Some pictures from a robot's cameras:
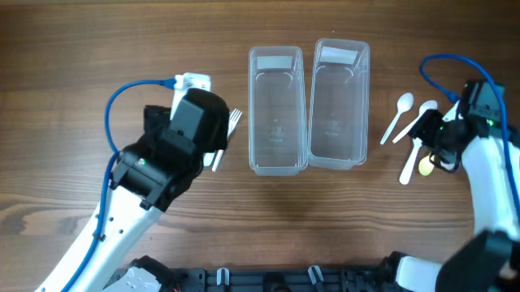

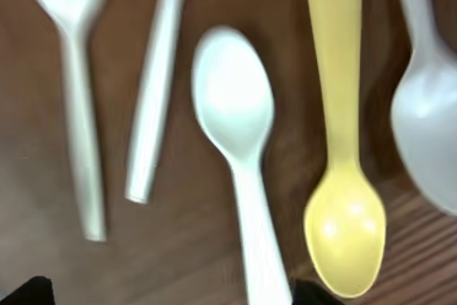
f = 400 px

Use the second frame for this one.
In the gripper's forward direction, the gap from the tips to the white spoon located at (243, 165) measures 8.8 cm.
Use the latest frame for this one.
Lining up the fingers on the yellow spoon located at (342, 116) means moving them 6.9 cm right and 1.7 cm up.
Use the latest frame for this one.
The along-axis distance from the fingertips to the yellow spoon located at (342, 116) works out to 8.3 cm.
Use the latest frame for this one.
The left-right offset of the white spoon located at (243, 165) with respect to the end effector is 3.1 cm right.
